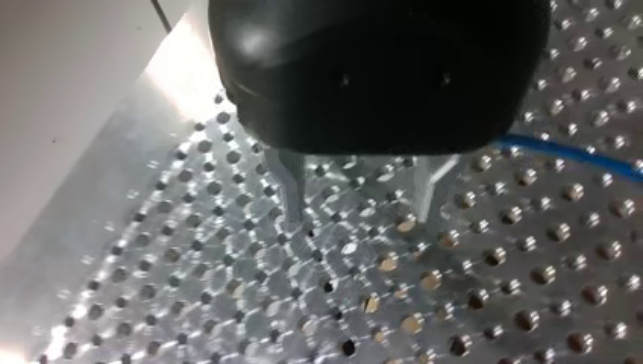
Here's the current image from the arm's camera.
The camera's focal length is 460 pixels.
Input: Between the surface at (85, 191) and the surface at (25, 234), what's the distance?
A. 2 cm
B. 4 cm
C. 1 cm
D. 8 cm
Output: B. 4 cm
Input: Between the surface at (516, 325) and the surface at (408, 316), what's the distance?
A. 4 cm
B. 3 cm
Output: A. 4 cm
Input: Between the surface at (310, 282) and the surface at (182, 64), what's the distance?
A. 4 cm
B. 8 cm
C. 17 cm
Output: C. 17 cm
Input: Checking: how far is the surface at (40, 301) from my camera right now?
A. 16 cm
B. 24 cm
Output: B. 24 cm
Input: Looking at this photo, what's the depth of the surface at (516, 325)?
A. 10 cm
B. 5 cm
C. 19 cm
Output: C. 19 cm
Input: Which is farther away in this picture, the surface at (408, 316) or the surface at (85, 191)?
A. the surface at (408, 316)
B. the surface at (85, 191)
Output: B. the surface at (85, 191)
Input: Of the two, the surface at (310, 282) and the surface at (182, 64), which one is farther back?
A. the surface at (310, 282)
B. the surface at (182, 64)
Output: B. the surface at (182, 64)
